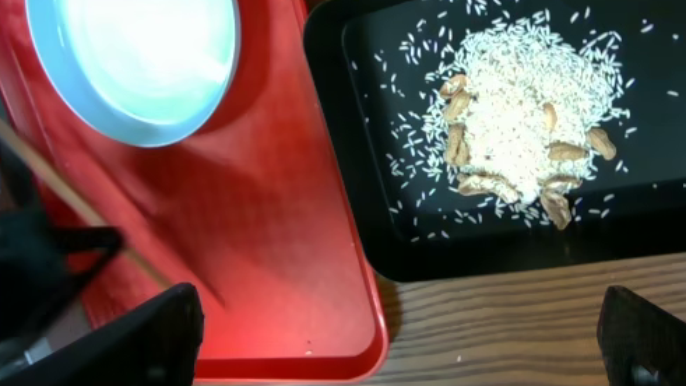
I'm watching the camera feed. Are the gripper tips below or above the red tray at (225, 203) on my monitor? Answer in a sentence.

In the camera image, the gripper tips are below the red tray at (225, 203).

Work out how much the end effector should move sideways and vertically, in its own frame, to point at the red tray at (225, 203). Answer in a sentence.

Move 143 mm left and 128 mm down.

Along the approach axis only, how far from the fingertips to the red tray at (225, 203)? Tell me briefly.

Close to 241 mm.

